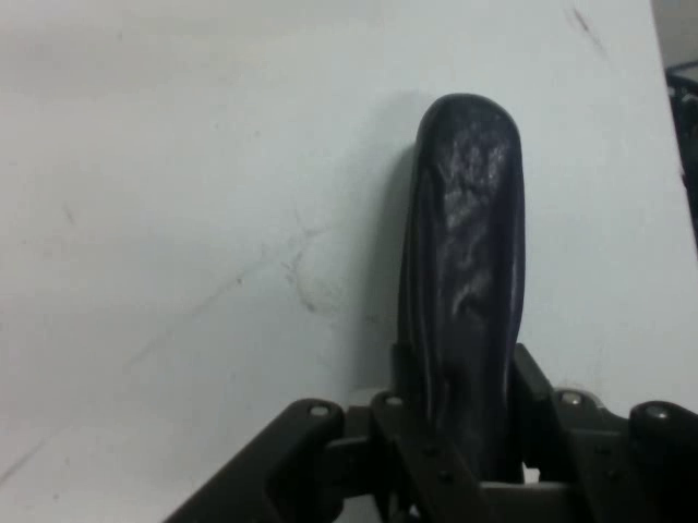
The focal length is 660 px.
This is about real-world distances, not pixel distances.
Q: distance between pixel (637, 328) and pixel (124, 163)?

Approximately 18.8 cm.

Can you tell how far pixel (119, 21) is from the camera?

23.5 cm or so.

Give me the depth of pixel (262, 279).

Somewhere near 22.4 cm.

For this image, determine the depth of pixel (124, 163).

It's 22.6 cm away.

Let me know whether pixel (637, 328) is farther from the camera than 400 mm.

no

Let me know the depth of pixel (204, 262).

Looks like 22.3 cm.

